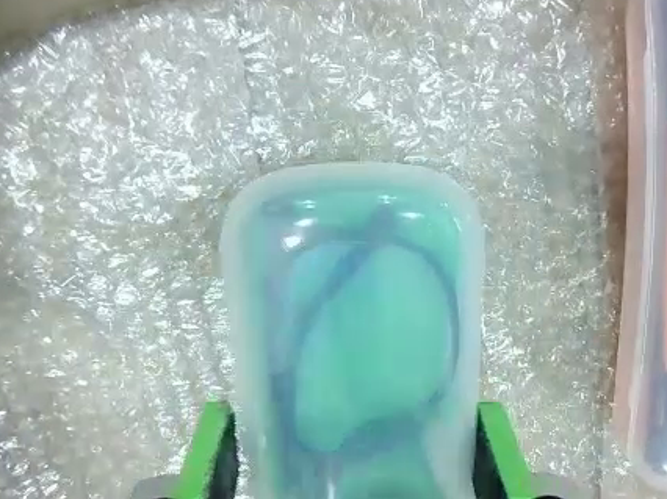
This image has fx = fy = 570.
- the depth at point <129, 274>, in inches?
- ~6.5 in
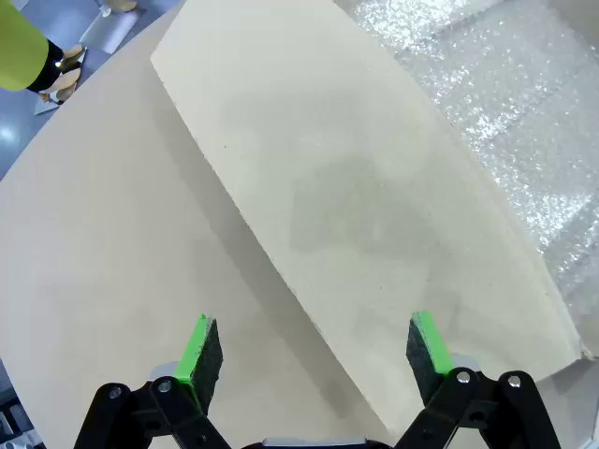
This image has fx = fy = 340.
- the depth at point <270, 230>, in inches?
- ~8.1 in
